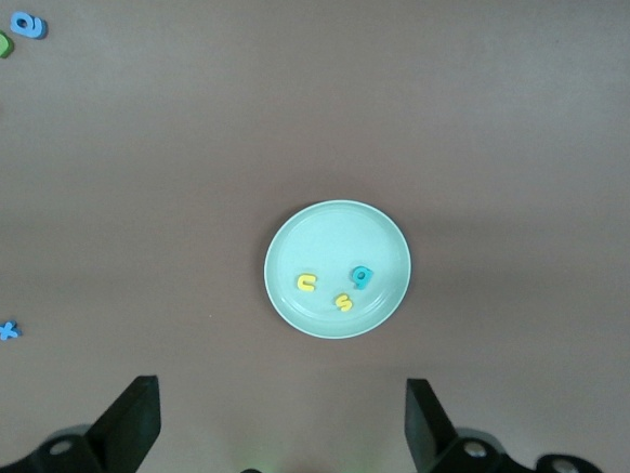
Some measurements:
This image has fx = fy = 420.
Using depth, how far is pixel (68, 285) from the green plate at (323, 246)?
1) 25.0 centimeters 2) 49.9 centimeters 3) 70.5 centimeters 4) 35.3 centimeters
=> 4
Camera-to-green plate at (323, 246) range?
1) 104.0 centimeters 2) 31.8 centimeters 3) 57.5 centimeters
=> 3
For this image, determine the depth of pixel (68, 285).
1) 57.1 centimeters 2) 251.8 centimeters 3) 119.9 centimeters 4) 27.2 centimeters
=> 1
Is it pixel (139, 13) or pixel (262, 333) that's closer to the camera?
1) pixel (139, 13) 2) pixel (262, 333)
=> 1
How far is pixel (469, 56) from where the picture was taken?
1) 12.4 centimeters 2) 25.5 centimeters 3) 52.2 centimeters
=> 3
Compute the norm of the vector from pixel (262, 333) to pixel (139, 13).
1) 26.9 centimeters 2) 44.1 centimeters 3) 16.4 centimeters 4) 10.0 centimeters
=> 2
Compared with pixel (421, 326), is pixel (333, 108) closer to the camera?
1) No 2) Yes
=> 2
